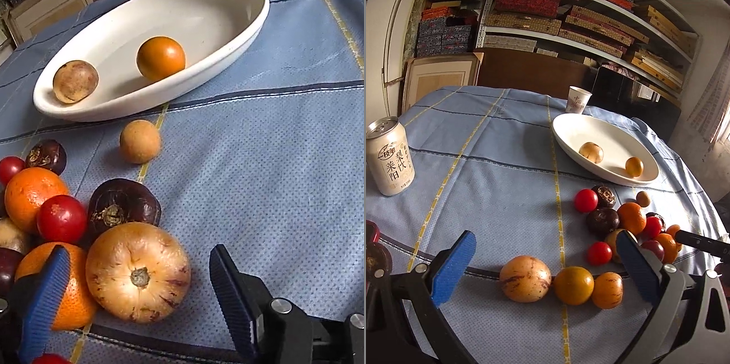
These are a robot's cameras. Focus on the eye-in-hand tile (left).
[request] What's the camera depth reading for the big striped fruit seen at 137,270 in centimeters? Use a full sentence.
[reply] The distance from the camera to the big striped fruit seen at 137,270 is 11.3 centimeters.
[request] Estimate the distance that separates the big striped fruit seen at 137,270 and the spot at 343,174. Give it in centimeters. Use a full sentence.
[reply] A string stretched from the big striped fruit seen at 137,270 to the spot at 343,174 would measure 11.3 centimeters.
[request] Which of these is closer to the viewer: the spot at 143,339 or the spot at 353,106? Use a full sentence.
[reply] Of the spot at 143,339 and the spot at 353,106, the shallower in depth is the spot at 143,339.
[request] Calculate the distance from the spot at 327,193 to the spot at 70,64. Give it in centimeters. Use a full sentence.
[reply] The 3D distance between the spot at 327,193 and the spot at 70,64 comes to 23.5 centimeters.
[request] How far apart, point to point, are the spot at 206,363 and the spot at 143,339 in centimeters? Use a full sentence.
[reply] The estimated distance from the spot at 143,339 to the spot at 206,363 is 3.4 centimeters.
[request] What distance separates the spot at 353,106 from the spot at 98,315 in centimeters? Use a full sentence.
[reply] Measured point to point, the spot at 353,106 and the spot at 98,315 are 19.5 centimeters apart.
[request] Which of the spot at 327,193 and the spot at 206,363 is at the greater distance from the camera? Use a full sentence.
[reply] Of the spot at 327,193 and the spot at 206,363, the camera is farther from the spot at 327,193.
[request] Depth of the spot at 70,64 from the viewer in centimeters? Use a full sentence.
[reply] From the lens, the spot at 70,64 is about 23.4 centimeters away.
